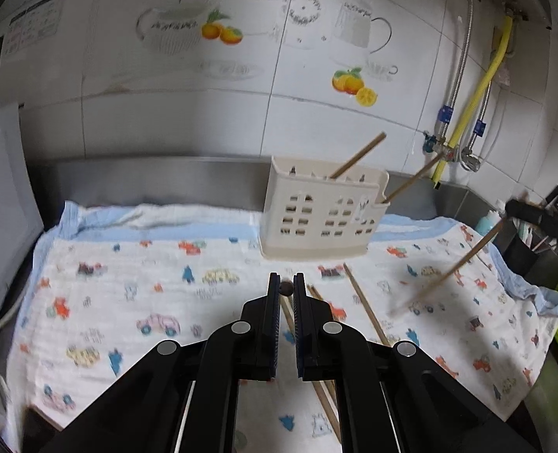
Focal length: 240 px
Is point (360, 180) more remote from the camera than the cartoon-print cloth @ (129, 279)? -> yep
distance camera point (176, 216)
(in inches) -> 14.8in
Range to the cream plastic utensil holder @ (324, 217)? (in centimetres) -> 33.6cm
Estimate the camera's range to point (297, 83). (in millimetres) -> 345mm
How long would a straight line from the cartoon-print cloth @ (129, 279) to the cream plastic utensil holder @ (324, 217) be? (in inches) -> 11.4in
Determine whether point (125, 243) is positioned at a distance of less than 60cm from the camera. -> yep
